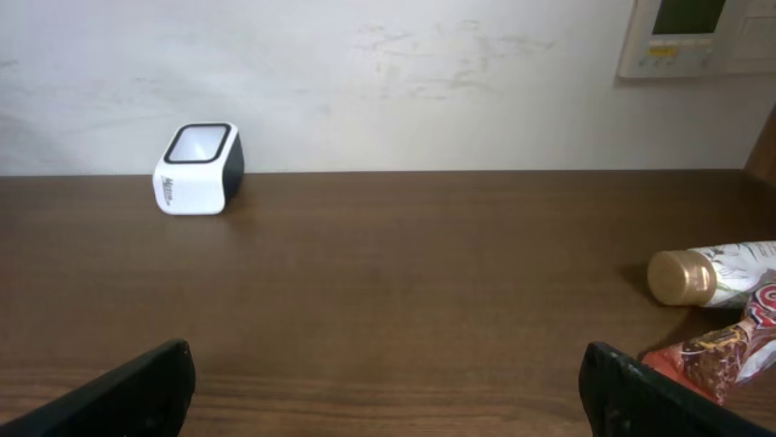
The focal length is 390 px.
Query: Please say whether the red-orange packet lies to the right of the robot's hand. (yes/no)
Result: yes
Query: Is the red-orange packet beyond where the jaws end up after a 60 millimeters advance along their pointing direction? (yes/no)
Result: yes
